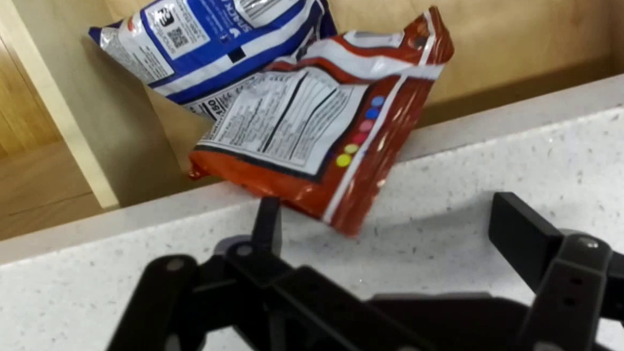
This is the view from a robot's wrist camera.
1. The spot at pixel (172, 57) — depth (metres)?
0.237 m or so.
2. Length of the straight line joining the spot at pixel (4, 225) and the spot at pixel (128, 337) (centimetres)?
Looks like 37.9 cm.
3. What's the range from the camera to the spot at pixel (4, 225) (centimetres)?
About 37.0 cm from the camera.
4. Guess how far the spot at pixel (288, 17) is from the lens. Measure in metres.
Its depth is about 0.222 m.
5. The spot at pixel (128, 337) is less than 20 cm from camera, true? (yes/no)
Yes
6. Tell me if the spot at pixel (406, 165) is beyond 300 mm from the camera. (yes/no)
No
